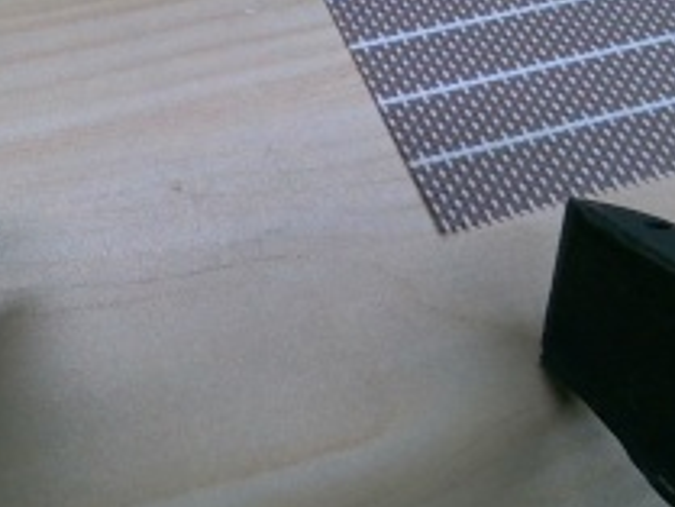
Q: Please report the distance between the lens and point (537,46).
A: 132 millimetres
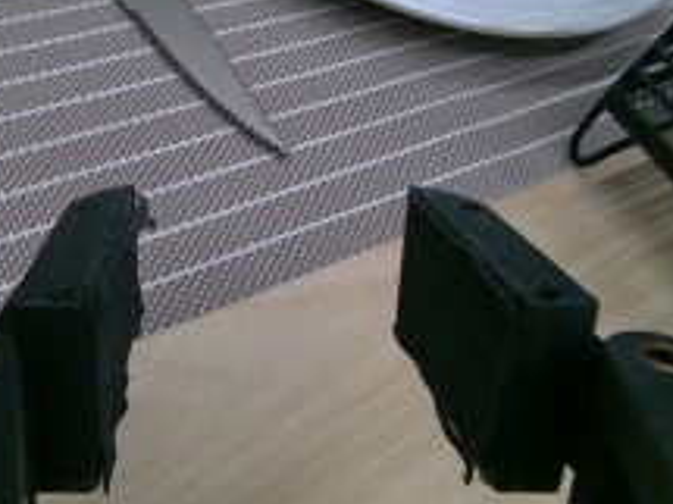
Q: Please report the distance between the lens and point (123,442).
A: 148 millimetres
